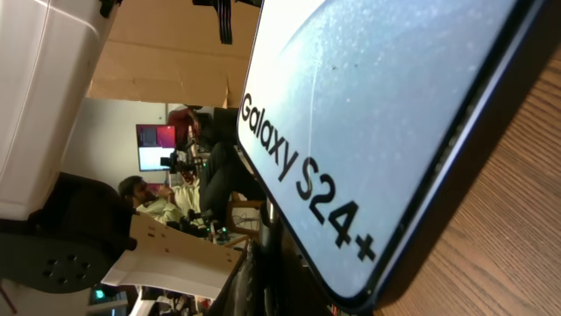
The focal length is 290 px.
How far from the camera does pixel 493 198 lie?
255 millimetres

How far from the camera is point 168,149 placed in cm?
247.5

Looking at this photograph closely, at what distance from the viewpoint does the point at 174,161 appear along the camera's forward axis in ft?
7.833

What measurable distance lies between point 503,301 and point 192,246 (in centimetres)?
31.4

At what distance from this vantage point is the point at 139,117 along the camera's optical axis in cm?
268.1

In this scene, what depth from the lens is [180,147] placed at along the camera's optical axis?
2474 millimetres

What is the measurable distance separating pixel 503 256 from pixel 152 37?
718mm

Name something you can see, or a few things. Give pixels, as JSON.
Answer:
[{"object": "phone screen", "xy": [368, 114]}]

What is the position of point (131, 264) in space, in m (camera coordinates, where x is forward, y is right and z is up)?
(0.283, -0.147, -0.108)

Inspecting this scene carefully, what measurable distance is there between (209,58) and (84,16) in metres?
0.560

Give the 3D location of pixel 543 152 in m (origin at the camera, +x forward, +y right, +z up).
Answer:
(0.222, 0.209, 0.003)

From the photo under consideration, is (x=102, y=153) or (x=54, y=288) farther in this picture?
(x=102, y=153)

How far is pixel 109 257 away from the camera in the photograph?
258 millimetres

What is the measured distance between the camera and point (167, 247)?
310mm

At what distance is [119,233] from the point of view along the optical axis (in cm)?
27.3

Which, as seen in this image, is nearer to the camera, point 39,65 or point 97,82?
point 39,65

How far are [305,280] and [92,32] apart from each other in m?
0.200
